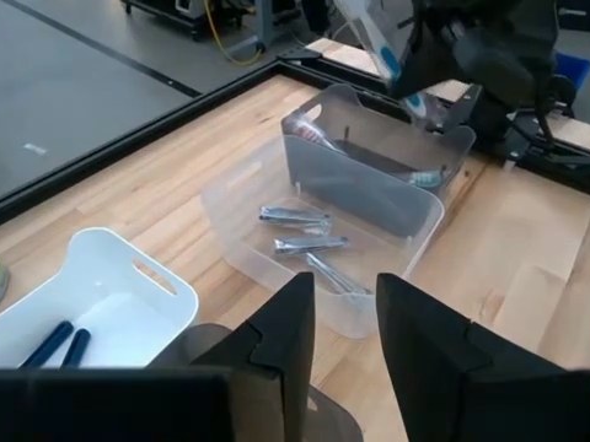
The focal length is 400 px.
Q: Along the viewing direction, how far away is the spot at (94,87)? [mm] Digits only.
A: 2441
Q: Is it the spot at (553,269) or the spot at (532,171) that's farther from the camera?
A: spot at (532,171)
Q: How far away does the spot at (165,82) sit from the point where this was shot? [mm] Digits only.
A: 2507
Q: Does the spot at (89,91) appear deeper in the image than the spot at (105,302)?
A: yep
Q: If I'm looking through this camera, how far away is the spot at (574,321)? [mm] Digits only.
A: 366
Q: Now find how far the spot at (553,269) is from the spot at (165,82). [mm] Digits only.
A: 2529
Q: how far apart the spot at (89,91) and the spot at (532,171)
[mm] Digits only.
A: 2542
